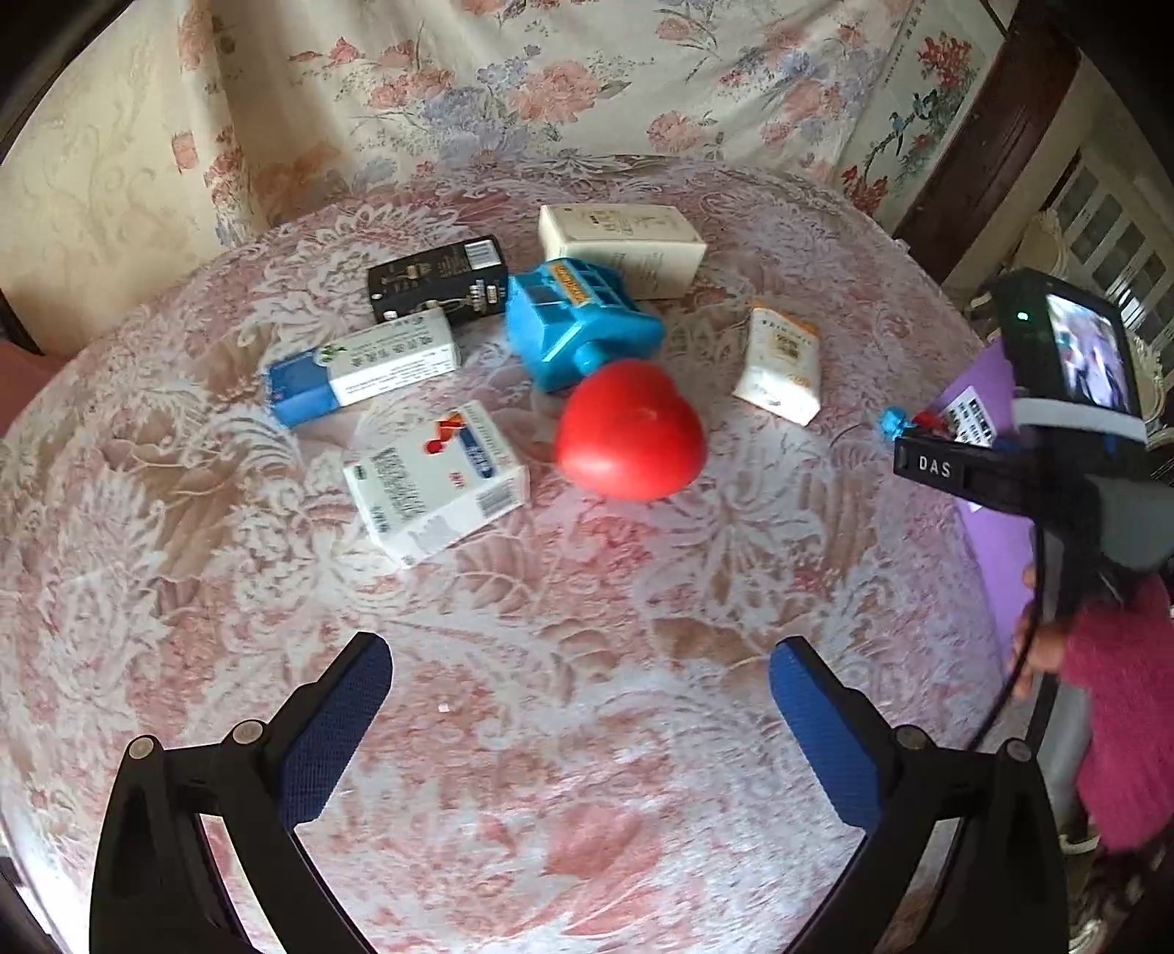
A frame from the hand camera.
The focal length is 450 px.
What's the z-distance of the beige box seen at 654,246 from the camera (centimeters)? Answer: 23.9 centimeters or so.
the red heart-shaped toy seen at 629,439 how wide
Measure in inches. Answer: About 2.4 inches across.
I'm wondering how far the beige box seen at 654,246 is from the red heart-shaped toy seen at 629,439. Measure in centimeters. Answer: About 14.4 centimeters, straight-line.
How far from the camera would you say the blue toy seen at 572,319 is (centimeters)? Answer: Estimated at 20.3 centimeters.
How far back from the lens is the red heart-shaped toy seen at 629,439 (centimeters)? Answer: 18.2 centimeters, roughly.
